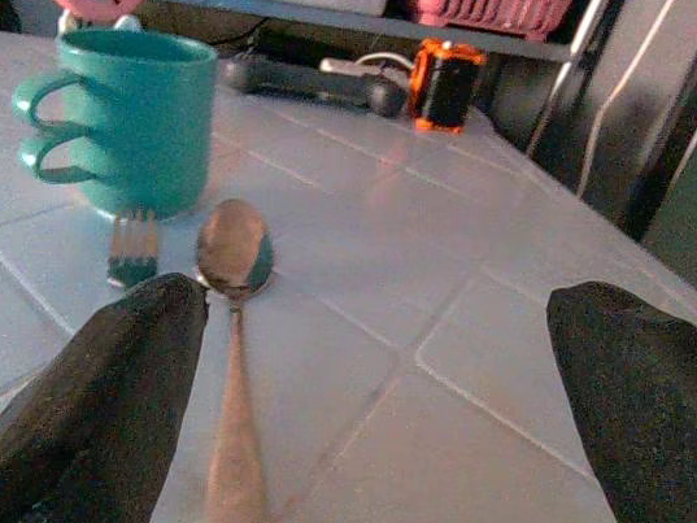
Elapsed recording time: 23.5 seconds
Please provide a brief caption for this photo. Tableware on a tiled surface between gripper fingers
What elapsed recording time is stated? 23.5 seconds
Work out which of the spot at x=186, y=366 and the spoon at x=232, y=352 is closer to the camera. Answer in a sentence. The spot at x=186, y=366 sits closer.
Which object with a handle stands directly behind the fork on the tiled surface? A teal mug stands directly behind the fork.
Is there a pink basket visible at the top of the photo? Yes, a pink basket is visible at the top of the photo.
